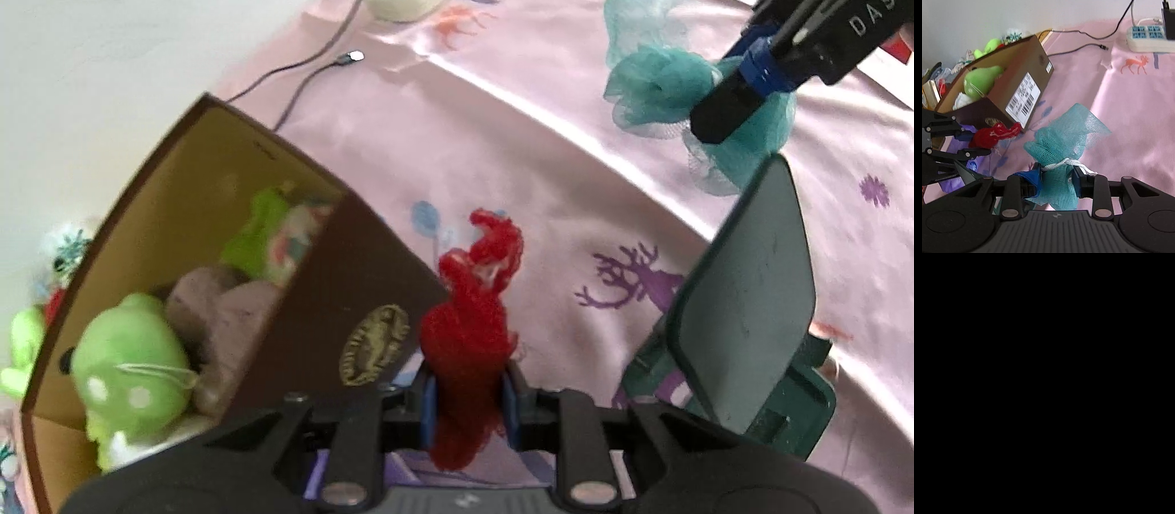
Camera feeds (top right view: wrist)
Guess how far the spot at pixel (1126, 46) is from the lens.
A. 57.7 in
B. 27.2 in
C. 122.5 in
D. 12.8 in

D

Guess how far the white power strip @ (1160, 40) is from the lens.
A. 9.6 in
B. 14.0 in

A

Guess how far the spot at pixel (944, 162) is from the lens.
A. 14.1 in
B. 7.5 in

B

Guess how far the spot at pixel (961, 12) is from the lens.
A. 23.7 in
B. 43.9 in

A

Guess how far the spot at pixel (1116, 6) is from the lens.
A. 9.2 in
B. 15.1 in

B

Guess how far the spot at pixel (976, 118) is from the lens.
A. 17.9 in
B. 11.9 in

B

